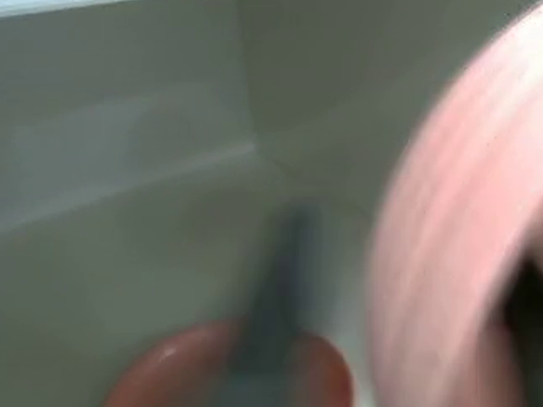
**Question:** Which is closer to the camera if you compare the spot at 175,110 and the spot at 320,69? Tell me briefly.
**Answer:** Should be the spot at 320,69.

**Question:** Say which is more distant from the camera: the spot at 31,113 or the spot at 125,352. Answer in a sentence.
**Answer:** That's the spot at 31,113.

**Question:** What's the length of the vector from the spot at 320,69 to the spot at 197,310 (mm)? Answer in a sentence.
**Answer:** I'd say 268 mm.

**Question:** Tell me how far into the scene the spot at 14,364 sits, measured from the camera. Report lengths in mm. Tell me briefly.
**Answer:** Looks like 444 mm.

